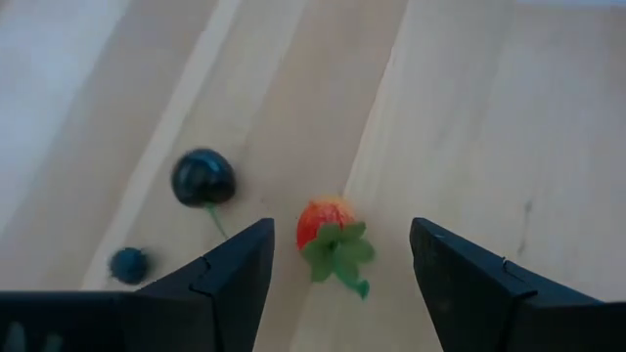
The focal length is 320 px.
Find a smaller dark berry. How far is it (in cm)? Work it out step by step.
Pixel: (128, 264)
Endpoints: (110, 259), (147, 271)
Size in the image = √((147 − 110)² + (271 − 259)²) = 39 px
True size ≈ 1.5 cm
Distance = focal length × true size ÷ size in the image = 320 × 1.5 ÷ 39 = 12.3 cm
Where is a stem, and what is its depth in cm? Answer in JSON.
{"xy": [216, 220], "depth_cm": 13.1}
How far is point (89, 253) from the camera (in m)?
0.13
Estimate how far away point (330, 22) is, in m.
0.15
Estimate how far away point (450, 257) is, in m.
0.08
